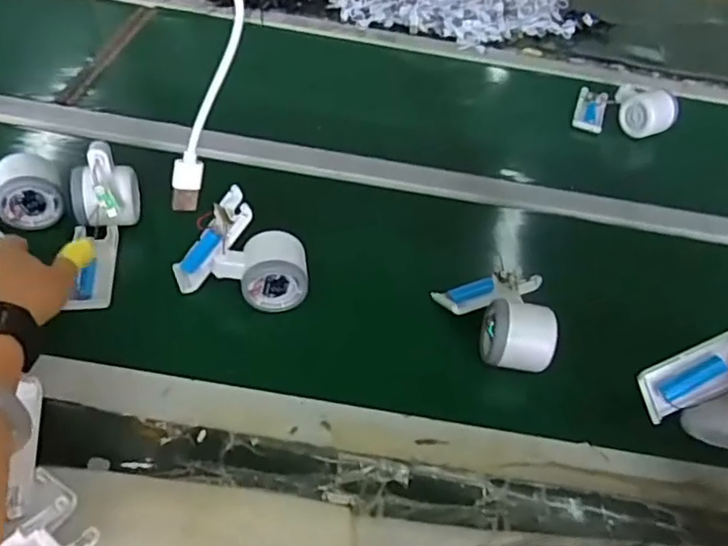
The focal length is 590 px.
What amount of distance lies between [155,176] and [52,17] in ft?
2.855

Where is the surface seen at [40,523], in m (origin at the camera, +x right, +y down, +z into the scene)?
(-0.206, 0.159, 0.371)

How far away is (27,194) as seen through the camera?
0.568 metres

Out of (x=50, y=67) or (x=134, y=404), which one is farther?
(x=50, y=67)

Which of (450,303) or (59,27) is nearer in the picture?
(450,303)

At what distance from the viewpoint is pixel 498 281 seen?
1.935 feet

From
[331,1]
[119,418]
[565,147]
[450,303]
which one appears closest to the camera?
[119,418]

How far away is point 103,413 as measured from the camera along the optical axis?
451 millimetres

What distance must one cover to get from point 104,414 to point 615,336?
65.1 cm

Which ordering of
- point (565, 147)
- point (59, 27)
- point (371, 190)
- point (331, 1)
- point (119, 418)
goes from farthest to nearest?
point (59, 27) → point (331, 1) → point (565, 147) → point (371, 190) → point (119, 418)

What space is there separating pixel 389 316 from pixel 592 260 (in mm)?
356

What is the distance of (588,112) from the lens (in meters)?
0.838

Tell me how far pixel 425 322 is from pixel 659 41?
77.7cm

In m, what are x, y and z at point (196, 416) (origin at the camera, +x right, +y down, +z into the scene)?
(-0.133, 0.114, 0.465)

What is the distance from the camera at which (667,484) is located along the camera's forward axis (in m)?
0.471

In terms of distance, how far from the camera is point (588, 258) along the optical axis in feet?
2.587

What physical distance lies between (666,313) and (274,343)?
1.659 feet

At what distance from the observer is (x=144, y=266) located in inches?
22.31

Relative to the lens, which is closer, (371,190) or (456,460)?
(456,460)

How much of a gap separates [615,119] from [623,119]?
0.036 feet

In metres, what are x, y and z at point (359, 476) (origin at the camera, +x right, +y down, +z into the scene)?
(-0.003, 0.154, 0.444)

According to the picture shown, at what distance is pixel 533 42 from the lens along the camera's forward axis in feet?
3.259

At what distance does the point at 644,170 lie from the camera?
82.2 centimetres
